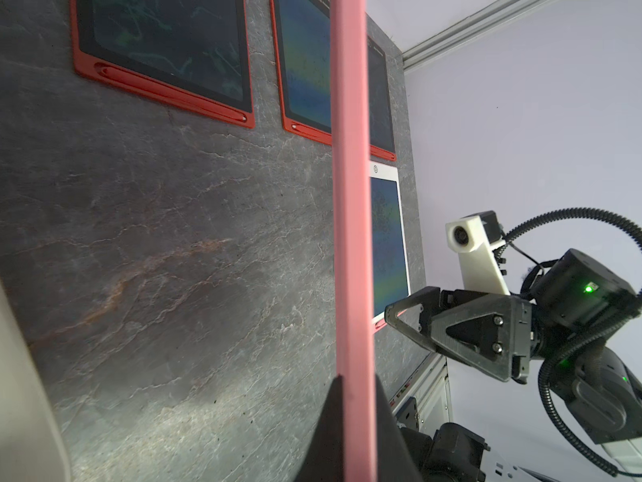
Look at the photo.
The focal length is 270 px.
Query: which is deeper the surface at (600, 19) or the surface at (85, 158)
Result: The surface at (600, 19).
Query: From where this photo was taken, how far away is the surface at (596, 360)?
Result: Approx. 22.2 centimeters.
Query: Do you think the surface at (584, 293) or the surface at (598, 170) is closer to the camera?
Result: The surface at (584, 293).
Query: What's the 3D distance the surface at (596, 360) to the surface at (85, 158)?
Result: Approx. 44.6 centimeters.
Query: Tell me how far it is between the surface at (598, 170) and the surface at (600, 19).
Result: Approx. 27.0 centimeters.
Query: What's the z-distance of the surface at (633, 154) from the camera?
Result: Approx. 44.5 centimeters.
